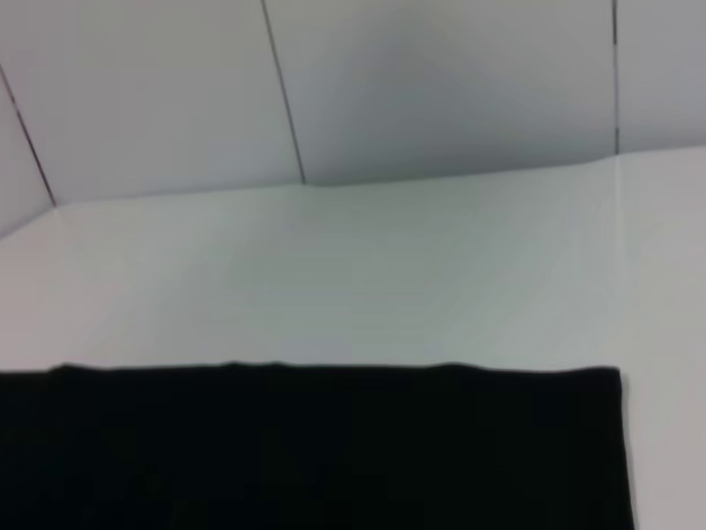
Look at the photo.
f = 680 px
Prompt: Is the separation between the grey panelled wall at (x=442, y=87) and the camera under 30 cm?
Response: Nope

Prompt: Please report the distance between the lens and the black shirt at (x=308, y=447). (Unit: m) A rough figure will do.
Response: About 0.41 m

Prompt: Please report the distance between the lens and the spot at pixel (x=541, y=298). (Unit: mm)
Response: About 533 mm

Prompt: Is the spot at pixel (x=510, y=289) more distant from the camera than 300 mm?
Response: Yep

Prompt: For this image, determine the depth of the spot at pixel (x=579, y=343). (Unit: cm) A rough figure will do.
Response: About 47 cm

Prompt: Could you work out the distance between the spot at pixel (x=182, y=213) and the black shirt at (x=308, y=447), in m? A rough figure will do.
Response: About 0.55 m

